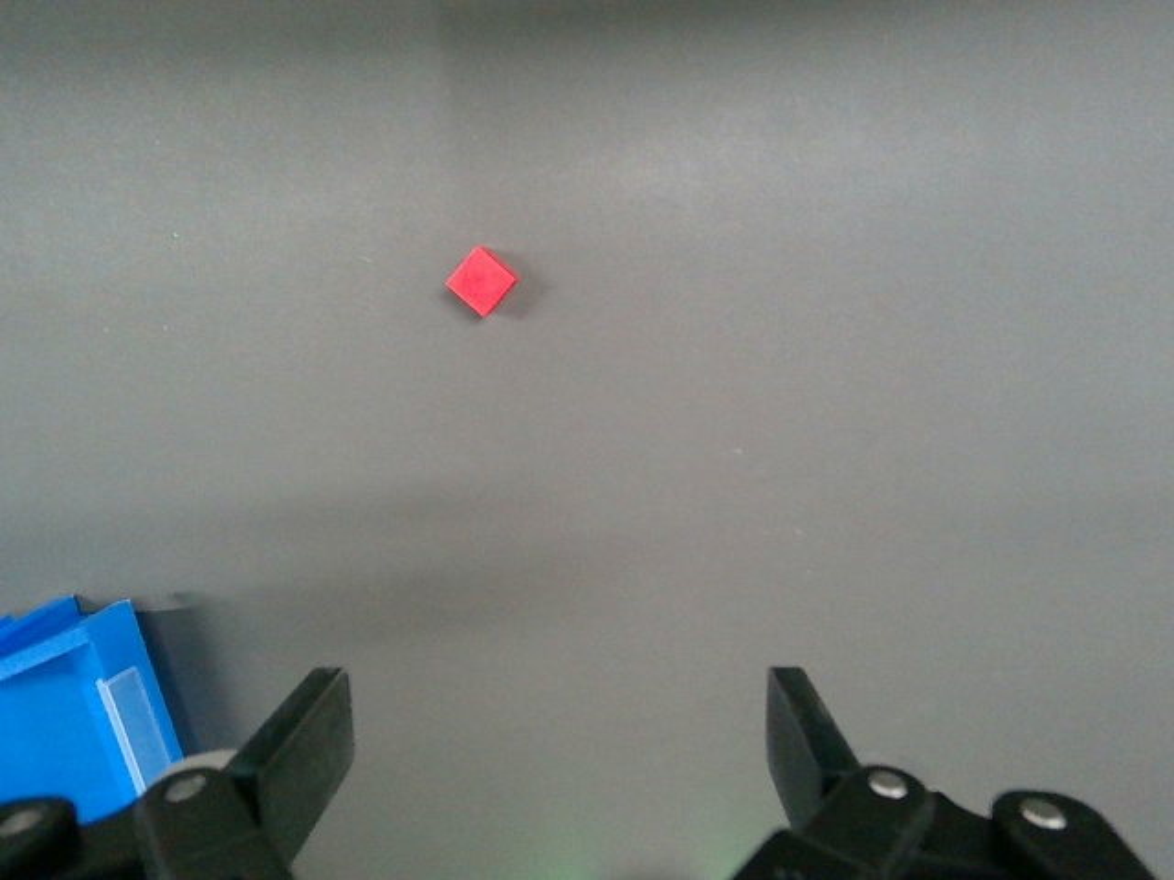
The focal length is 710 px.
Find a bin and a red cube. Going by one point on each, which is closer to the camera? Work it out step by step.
Bin: pixel (76, 708), depth: about 58.3 cm
Red cube: pixel (483, 281), depth: about 49.8 cm
Depths: 49.8 < 58.3
Closer to the camera: red cube
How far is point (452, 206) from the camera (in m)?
0.521
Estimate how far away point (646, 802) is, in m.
0.639
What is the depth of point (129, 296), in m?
0.530
